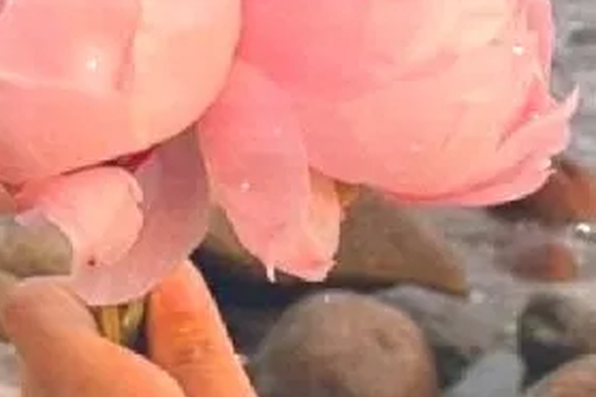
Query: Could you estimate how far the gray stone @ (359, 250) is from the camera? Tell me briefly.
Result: 1.80 meters, roughly.
